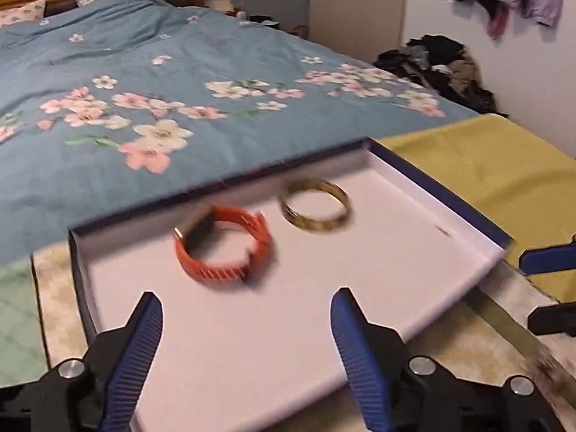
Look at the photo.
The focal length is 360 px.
Which side of the image is free of the orange watch, right or left?
Right
Turning the picture 90 degrees anticlockwise into portrait, which half would hold the orange watch, the top or bottom?
Bottom
